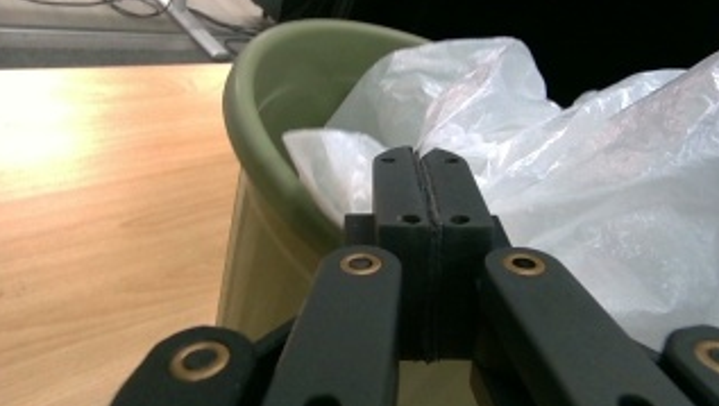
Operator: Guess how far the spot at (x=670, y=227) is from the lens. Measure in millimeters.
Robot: approximately 117 mm
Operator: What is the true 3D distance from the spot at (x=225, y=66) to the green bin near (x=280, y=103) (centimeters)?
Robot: approximately 38.7 cm
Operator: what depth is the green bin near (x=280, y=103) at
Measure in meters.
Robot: approximately 0.241 m
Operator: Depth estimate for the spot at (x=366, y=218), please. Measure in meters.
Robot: approximately 0.098 m
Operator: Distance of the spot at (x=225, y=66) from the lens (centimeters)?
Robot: approximately 59.2 cm
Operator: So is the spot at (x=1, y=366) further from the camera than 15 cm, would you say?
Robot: yes
